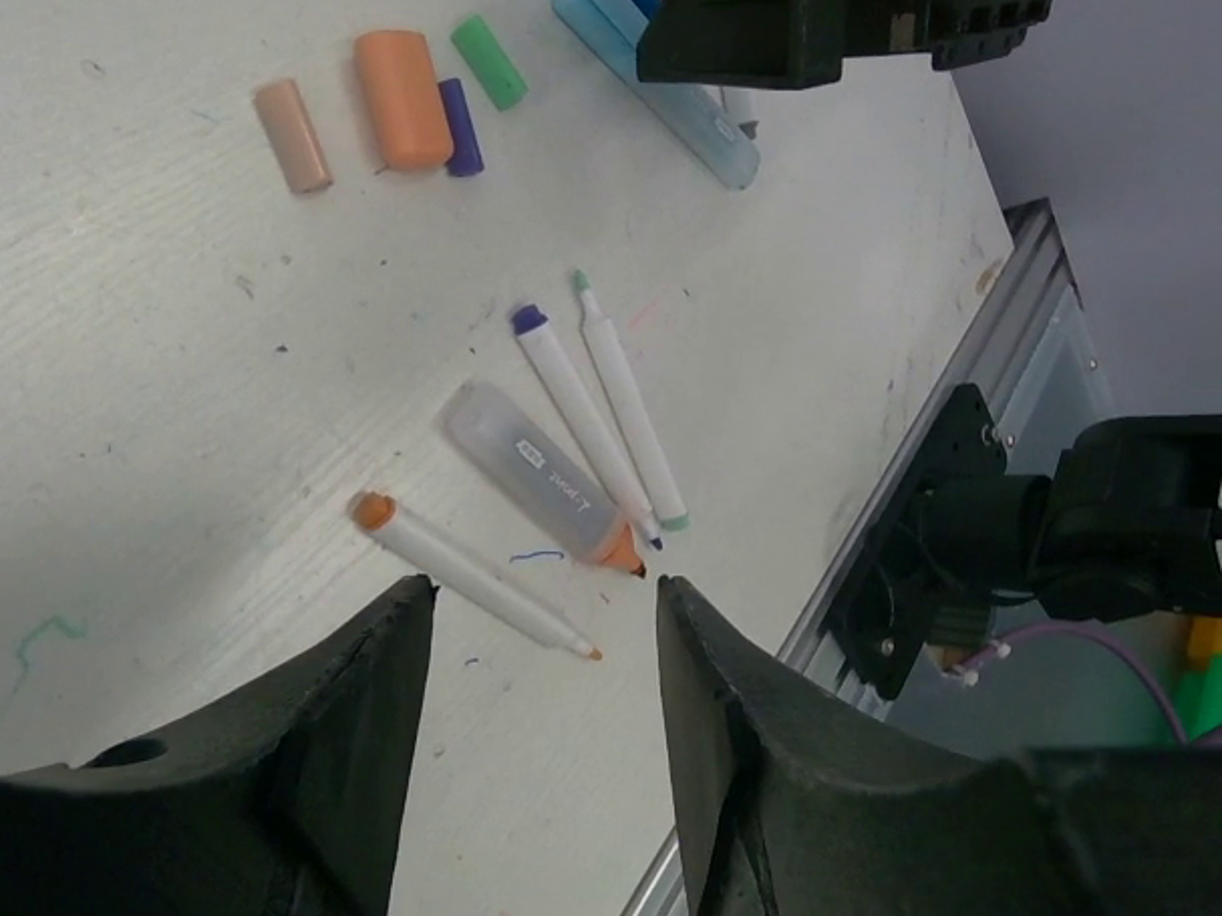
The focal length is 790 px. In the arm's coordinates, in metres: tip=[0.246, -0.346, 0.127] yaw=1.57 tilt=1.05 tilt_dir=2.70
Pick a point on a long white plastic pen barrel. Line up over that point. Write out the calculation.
Long white plastic pen barrel: pixel (409, 536)
Where the gripper would land: (328, 548)
Offset right in the picture ~ 0.023 m
Offset up in the picture ~ 0.003 m
Picture right, in the arm's axes = (cos(yaw), sin(yaw)) = (cos(1.57), sin(1.57)) = (0.001, 1.000)
Picture up, in the arm's axes = (-sin(yaw), cos(yaw)) = (-1.000, 0.001)
Move = offset right * picture right + offset up * picture up = 0.023 * (0.001, 1.000) + 0.003 * (-1.000, 0.001) = (-0.003, 0.023) m
New position = tip + move = (0.246, -0.346) + (-0.003, 0.023) = (0.243, -0.323) m
Length of the move = sqrt((-0.003)**2 + 0.023**2) = 0.023 m
Lined up to begin with (within 0.02 m)? 0.023 >= 0.02, so no
